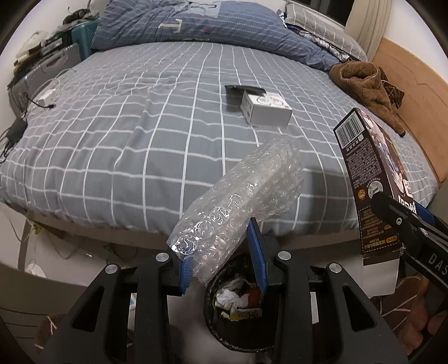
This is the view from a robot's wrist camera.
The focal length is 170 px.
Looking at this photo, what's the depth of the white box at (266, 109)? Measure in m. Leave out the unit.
0.248
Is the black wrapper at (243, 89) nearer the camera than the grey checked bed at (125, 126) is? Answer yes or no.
No.
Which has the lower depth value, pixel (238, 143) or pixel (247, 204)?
pixel (247, 204)
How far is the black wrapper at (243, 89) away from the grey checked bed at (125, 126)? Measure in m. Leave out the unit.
0.210
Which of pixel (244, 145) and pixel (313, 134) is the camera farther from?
pixel (313, 134)
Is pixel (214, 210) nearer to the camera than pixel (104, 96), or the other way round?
pixel (214, 210)
